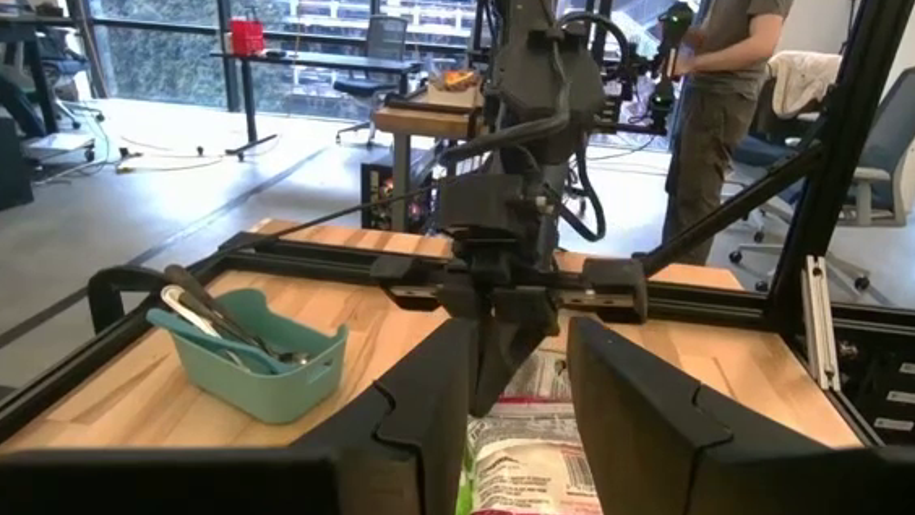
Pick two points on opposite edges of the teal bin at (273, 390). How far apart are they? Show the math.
True size ~ 18.2 cm
Edge pixels: (150, 311), (337, 387)
Size in the image = sqrt((337 - 150)**2 + (387 - 311)**2) = 202 px
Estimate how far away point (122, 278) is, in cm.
58.8
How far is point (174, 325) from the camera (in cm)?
46.4
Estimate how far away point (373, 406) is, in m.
0.067
